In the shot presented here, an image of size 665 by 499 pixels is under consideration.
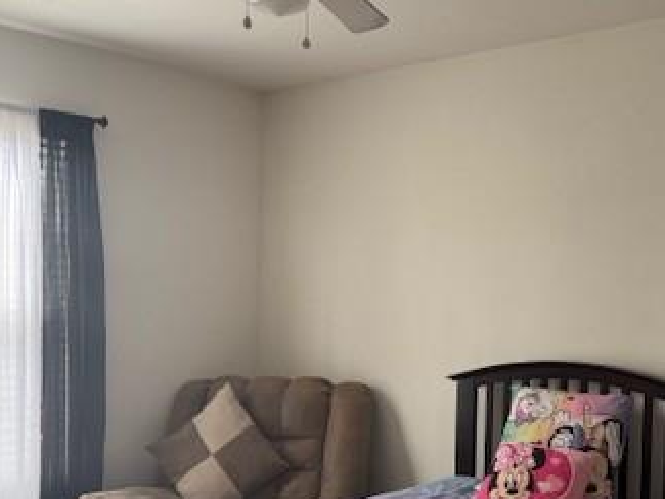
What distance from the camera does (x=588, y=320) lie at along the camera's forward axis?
351cm

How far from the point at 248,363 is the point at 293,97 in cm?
141

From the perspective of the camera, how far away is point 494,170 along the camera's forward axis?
12.7ft

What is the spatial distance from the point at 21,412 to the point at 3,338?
324 millimetres

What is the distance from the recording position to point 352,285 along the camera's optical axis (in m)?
4.40

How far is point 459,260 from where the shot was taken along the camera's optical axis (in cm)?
397

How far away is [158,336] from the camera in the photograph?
4355 mm

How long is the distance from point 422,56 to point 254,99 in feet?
3.73

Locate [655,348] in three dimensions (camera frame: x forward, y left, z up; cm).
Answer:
(330, -123, -37)

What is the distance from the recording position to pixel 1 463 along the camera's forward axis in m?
3.72

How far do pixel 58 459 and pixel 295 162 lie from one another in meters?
1.88

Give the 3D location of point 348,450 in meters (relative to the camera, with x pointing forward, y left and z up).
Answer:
(3.99, -0.07, -0.92)

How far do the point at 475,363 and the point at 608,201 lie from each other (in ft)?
2.98

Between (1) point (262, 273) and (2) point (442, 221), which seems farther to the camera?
(1) point (262, 273)

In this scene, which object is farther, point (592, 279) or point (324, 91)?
point (324, 91)

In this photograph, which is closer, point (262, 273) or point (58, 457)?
point (58, 457)

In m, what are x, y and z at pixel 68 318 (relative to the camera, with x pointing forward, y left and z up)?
(3.94, 1.14, -0.30)

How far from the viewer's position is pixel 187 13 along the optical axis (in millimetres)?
3577

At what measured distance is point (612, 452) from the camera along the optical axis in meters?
3.13

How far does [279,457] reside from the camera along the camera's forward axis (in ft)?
13.2

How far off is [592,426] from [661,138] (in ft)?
3.68
